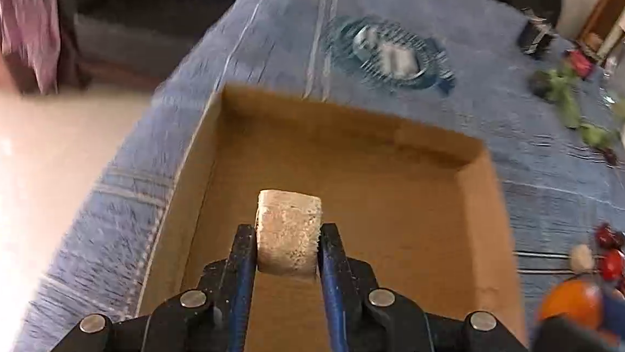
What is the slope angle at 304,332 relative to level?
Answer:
1 degree
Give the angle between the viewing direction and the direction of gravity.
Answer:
35 degrees
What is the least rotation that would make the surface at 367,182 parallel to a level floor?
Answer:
0 degrees
